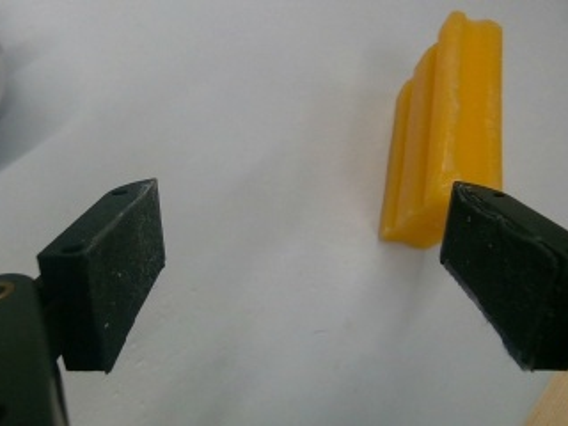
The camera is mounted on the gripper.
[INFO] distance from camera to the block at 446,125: 17.1 centimeters
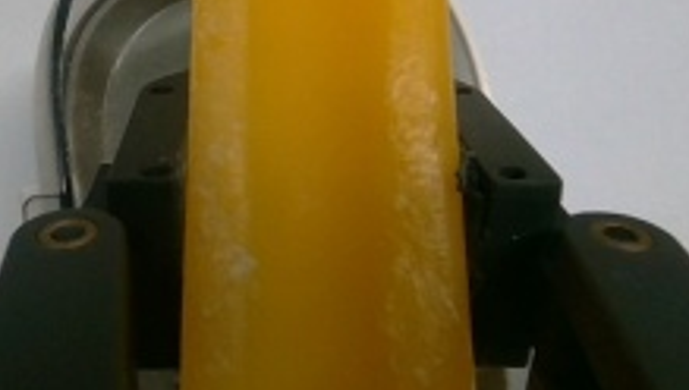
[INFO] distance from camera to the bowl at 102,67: 13.5 centimeters
